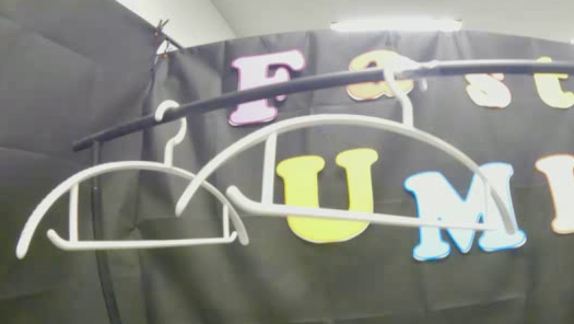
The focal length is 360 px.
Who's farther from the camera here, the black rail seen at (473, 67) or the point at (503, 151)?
The point at (503, 151), by depth.
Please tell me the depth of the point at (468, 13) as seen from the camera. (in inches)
89.9 in from the camera.
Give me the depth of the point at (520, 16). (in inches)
The point at (520, 16) sits about 81.2 in away.
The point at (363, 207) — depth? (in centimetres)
98.1 cm.
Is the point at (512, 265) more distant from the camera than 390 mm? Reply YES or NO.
YES
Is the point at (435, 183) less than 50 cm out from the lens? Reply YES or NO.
NO
